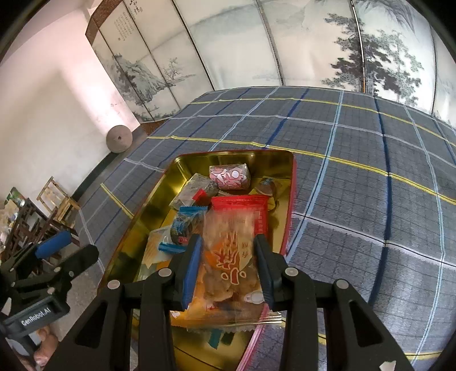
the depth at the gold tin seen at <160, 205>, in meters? Roughly 0.235 meters from the viewpoint.
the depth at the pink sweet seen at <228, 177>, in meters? Roughly 0.217 meters from the viewpoint.
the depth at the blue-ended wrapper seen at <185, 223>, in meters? Roughly 0.175 meters from the viewpoint.
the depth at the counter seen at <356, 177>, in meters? Roughly 0.187 meters from the viewpoint.
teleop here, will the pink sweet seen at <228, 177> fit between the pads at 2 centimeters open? no
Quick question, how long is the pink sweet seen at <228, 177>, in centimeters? Roughly 5.2 centimeters at its longest.
